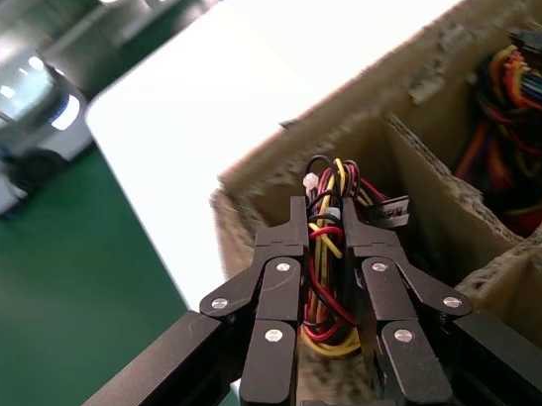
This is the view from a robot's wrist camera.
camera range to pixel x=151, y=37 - 194.6 cm.
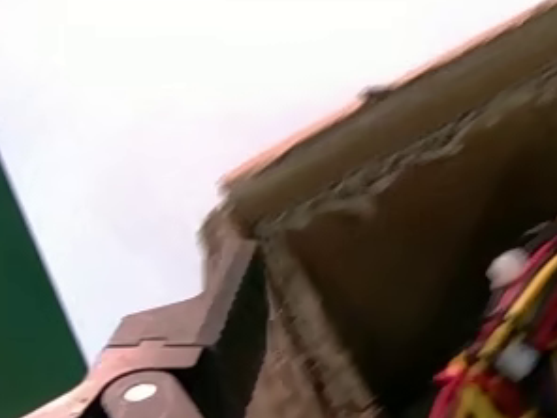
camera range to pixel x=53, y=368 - 136.4 cm.
